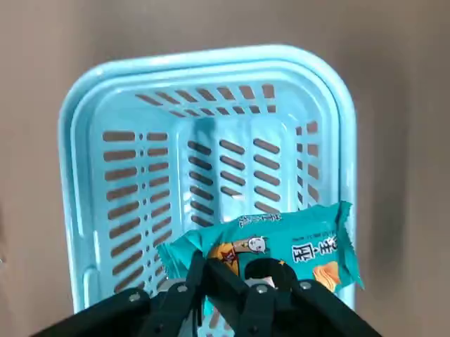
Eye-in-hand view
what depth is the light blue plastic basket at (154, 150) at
Looks like 34.5 centimeters.

